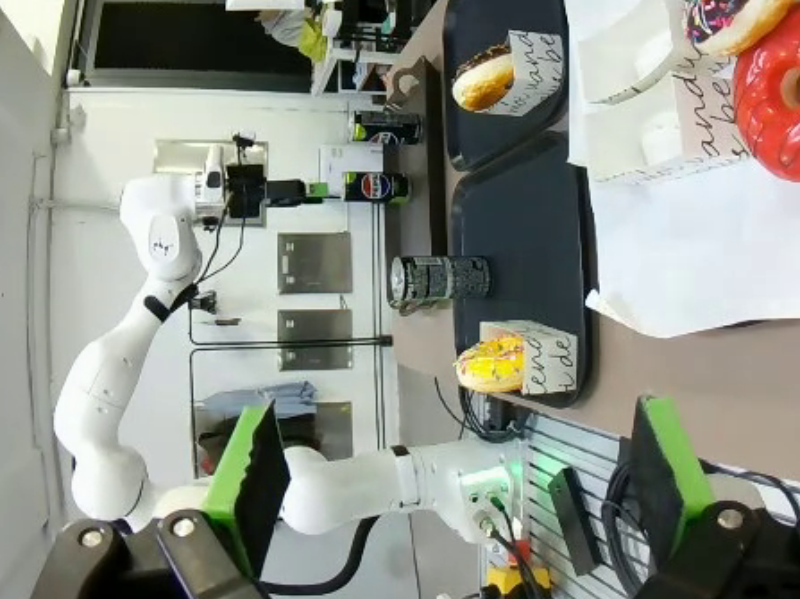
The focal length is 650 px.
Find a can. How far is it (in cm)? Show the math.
Position in the image: (378, 127)
Endpoints: (349, 127), (421, 127)
Span in pixels = 421 - 349 = 72 px
Actual span ≈ 11.5 cm
Distance = focal length * actual span / span in pixels = 650 * 11.5 / 72 = 103.8 cm
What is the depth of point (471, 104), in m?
0.635
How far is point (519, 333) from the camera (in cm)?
61.8
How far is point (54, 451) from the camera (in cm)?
294.1
